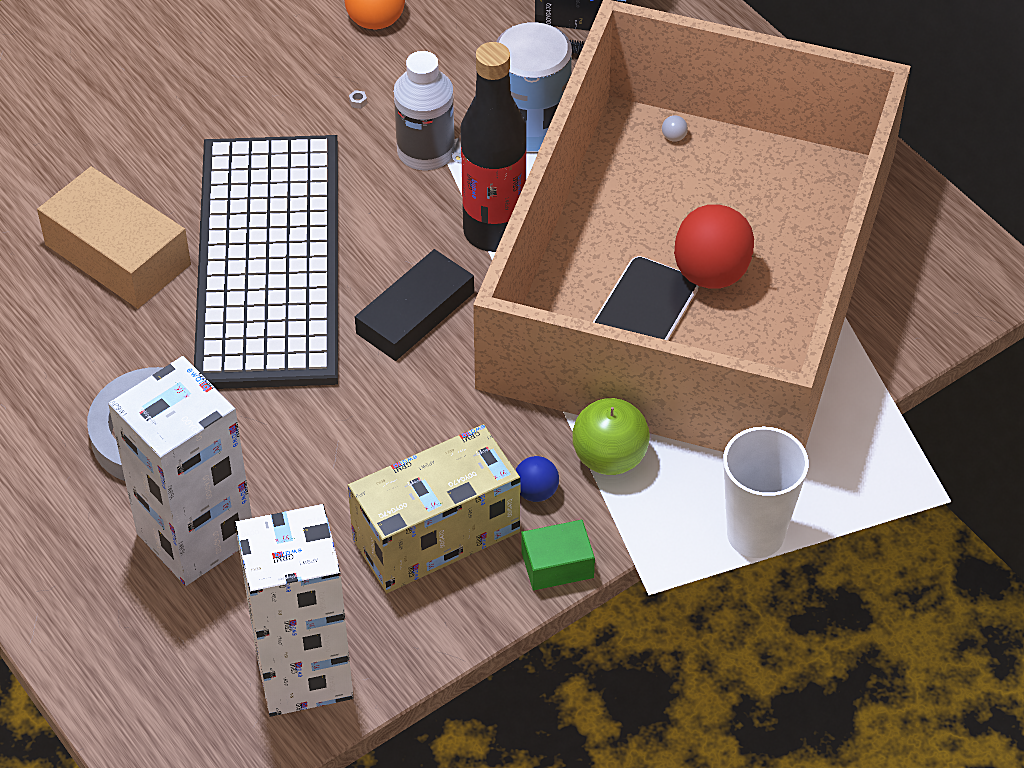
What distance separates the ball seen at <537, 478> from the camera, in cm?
209 cm
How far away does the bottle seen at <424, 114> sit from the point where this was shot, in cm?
230 cm
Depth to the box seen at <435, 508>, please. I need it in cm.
202 cm
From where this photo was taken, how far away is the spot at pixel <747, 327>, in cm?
223 cm
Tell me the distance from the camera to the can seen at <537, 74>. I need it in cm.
229 cm
